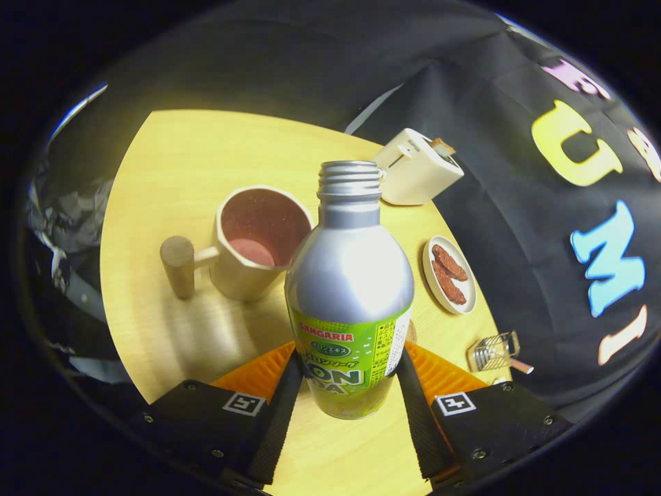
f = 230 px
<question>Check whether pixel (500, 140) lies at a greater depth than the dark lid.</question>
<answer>can't see any dark lid</answer>
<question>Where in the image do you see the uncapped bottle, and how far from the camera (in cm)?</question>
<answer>(348, 276), 8.3 centimetres</answer>
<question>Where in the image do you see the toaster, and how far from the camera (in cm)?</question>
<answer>(417, 167), 38.6 centimetres</answer>
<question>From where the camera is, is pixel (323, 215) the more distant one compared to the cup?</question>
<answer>nope</answer>
